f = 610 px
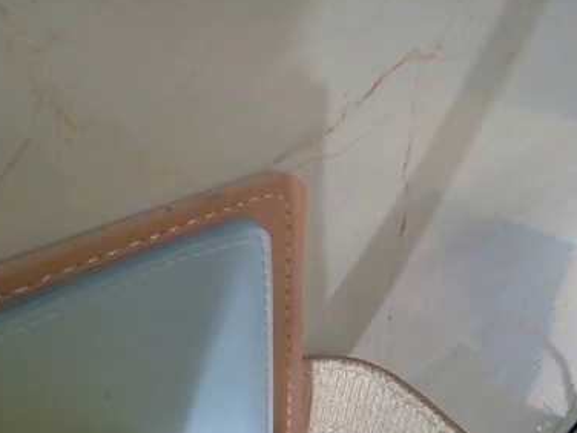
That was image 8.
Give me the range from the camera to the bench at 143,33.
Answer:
6.9 centimetres
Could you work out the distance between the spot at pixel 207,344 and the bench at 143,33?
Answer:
4.4 centimetres
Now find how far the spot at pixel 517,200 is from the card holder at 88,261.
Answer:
12.6 centimetres
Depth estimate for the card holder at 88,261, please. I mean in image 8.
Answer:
7.2 centimetres
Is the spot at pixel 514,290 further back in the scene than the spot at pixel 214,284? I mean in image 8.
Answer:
yes
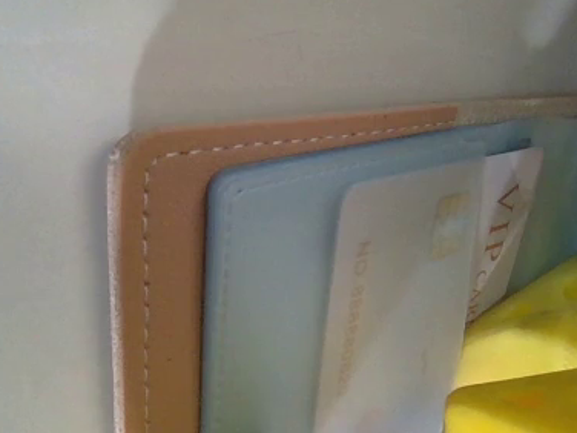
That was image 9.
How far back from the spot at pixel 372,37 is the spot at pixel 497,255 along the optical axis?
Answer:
3.4 centimetres
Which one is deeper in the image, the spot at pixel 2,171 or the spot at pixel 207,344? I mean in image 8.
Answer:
the spot at pixel 207,344
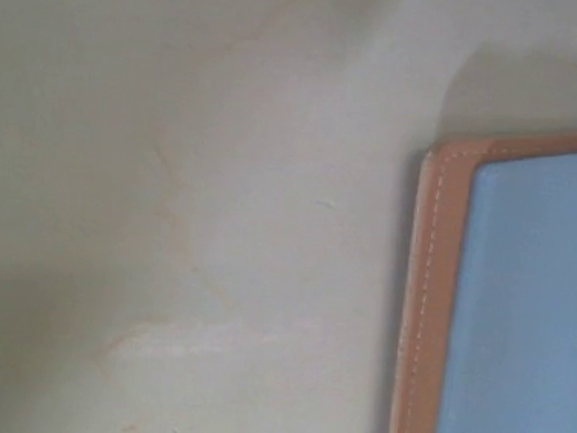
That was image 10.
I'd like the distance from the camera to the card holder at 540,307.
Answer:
15.1 centimetres
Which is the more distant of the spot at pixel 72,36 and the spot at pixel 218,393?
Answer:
the spot at pixel 218,393
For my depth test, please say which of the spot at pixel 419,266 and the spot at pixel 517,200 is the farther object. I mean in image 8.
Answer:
the spot at pixel 517,200
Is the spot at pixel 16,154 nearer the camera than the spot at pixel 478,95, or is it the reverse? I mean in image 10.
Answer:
the spot at pixel 16,154
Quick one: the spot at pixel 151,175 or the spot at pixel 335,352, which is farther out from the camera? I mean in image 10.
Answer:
the spot at pixel 335,352
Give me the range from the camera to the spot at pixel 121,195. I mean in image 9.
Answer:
6.5 centimetres
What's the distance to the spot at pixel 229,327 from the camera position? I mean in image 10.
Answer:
11.9 centimetres
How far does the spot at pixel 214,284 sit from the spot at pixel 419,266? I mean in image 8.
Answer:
6.7 centimetres
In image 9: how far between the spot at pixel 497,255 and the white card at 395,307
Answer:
3.1 centimetres
